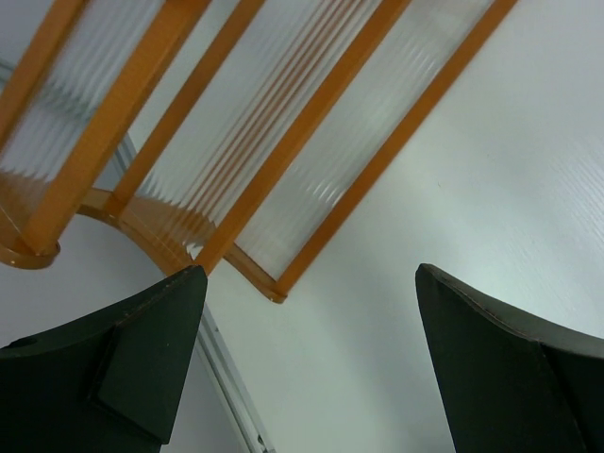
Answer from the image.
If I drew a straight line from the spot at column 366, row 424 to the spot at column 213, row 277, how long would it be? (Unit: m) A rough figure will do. Roughly 0.27 metres in a straight line.
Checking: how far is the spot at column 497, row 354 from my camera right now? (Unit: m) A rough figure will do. Around 0.08 metres.
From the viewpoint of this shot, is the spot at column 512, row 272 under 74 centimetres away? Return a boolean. True
